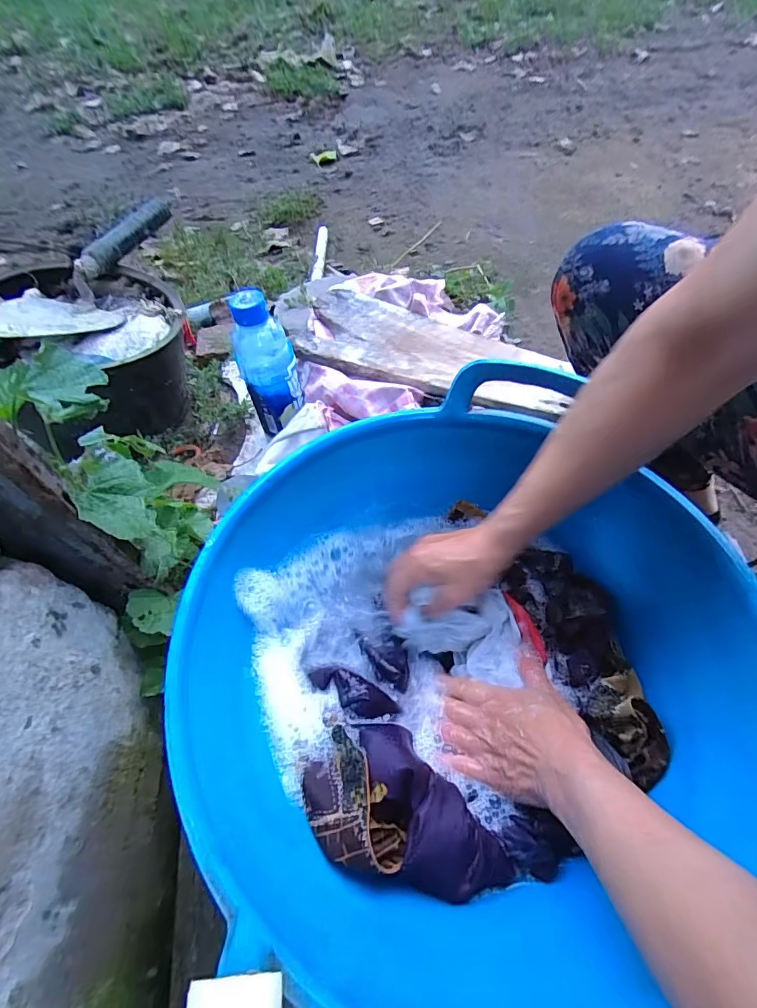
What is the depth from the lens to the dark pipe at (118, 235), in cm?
61.5
